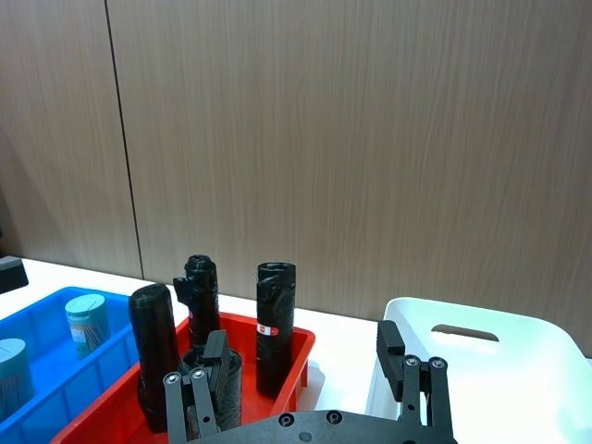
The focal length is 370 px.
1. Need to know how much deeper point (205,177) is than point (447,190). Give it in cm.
About 11 cm.
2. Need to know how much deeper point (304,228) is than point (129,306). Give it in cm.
About 25 cm.
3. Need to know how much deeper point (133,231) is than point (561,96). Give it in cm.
About 27 cm.
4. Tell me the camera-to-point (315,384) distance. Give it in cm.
About 48 cm.
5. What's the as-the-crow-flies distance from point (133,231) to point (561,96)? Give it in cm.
About 73 cm.
